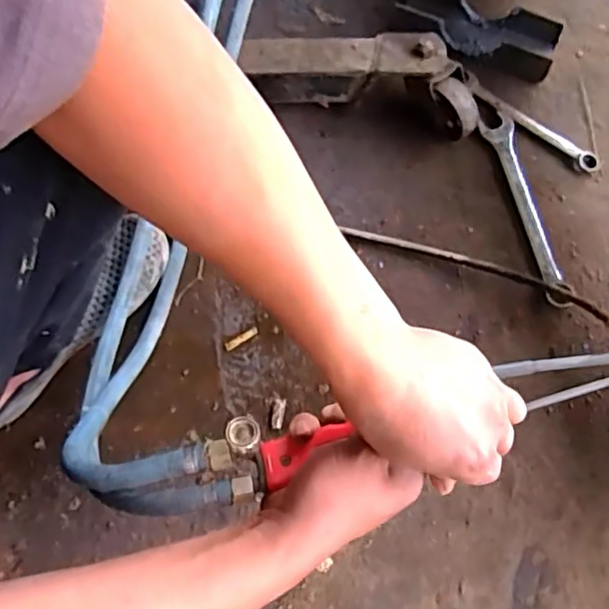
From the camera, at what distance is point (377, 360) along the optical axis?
1.118 feet

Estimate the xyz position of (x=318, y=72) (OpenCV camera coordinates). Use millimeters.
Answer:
(18, -257, 702)

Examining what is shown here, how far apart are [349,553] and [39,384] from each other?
35.3 cm

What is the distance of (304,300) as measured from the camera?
0.32 meters

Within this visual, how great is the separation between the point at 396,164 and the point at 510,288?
20.0 centimetres

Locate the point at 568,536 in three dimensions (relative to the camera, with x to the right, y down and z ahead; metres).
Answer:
(0.262, 0.230, 0.586)

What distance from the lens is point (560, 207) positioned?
2.316ft

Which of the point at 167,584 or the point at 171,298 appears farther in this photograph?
the point at 171,298

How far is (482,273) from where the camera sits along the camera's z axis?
0.68 m

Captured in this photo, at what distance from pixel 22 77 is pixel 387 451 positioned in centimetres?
26.0

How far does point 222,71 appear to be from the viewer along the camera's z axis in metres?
0.28

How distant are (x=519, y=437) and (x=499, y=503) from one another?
6.8cm

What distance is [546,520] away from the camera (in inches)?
23.18

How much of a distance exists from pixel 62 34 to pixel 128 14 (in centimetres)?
3.0

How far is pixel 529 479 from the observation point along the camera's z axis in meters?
0.60

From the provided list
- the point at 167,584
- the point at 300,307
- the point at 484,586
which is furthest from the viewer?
the point at 484,586

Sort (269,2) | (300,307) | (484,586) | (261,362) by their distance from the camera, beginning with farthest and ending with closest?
(269,2)
(261,362)
(484,586)
(300,307)

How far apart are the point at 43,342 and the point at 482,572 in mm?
461

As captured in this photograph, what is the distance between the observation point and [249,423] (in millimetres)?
413

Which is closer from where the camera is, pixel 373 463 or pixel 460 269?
pixel 373 463

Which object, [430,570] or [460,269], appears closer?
[430,570]

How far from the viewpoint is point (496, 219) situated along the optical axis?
703 millimetres

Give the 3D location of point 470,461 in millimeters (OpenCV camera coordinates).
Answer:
(96, 91, 347)
